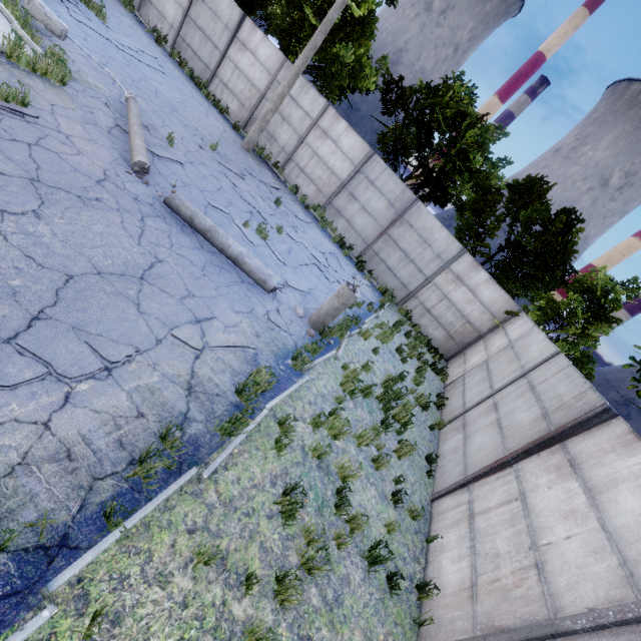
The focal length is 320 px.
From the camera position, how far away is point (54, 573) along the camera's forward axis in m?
2.57

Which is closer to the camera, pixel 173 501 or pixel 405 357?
pixel 173 501

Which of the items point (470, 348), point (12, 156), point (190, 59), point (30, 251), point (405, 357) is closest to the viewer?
point (30, 251)

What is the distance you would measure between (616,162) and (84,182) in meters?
86.1

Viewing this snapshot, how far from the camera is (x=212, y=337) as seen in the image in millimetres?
5445

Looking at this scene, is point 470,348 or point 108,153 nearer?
point 108,153

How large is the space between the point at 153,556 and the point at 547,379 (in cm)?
797

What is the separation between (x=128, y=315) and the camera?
459cm

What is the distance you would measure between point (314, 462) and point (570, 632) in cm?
340

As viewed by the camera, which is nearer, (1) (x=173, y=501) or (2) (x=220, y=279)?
(1) (x=173, y=501)

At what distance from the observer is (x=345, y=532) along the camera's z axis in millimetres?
4480

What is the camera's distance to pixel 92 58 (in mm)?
8828

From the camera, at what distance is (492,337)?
13.0m

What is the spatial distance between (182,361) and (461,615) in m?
5.14

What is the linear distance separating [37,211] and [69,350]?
2468 millimetres

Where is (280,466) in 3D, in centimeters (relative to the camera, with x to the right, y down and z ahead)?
(-58, 215, 473)

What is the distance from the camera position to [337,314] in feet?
25.4

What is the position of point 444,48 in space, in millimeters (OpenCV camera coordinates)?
(26654, -58595, 69062)

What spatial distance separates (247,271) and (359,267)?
7751mm

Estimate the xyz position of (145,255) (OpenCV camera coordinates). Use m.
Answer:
(-3.06, -1.13, 5.62)

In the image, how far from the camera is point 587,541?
3.90 m

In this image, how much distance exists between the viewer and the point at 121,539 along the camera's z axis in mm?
2893

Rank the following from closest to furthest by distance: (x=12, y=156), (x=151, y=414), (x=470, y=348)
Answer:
(x=151, y=414) → (x=12, y=156) → (x=470, y=348)
